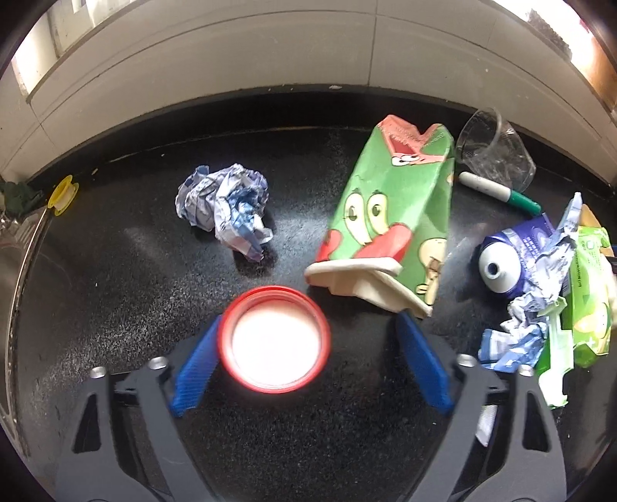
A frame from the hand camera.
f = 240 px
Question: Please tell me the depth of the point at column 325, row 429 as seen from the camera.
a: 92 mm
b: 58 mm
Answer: a

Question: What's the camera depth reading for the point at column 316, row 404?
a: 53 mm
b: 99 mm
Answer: b

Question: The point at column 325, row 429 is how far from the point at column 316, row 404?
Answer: 15 mm

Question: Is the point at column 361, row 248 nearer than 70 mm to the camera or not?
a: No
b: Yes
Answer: a

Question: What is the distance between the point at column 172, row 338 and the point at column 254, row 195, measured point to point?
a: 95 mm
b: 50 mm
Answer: a

